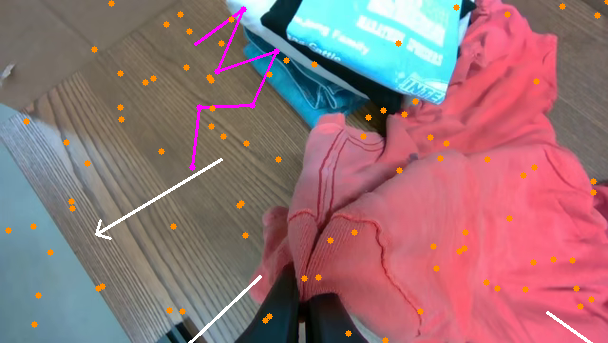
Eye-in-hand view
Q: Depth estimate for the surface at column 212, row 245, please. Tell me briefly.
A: Maybe 39.3 centimetres.
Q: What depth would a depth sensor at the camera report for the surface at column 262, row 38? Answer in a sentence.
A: The camera is 38.9 centimetres from the surface at column 262, row 38.
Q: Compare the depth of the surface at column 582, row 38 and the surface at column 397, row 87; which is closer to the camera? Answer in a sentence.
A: The nearer one is the surface at column 397, row 87.
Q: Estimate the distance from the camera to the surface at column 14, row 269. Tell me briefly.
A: Roughly 106.4 centimetres from the viewpoint.
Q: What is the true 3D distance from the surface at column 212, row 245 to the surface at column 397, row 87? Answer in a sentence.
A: They're about 28.9 centimetres apart.
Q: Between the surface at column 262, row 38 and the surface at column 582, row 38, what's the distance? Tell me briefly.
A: About 48.0 centimetres apart.
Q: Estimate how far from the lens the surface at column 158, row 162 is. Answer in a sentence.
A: The depth is 42.7 centimetres.
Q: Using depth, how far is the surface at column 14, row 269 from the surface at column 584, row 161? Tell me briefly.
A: Somewhere around 157.1 centimetres.
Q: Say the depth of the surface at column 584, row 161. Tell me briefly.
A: Roughly 41.0 centimetres.
